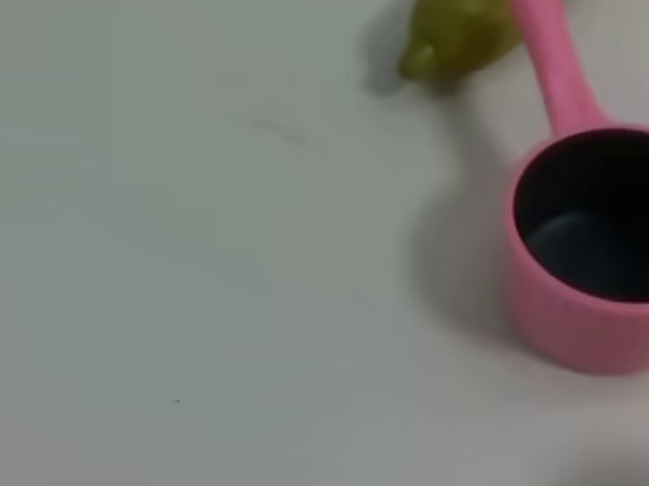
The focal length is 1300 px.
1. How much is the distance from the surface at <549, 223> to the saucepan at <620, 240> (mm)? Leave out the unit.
30
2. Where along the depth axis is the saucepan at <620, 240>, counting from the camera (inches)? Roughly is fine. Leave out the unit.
22
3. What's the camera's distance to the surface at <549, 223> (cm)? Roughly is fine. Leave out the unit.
57
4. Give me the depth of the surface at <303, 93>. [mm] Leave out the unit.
626
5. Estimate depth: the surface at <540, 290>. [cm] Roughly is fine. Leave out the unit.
51
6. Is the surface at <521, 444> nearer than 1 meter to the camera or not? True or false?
True.
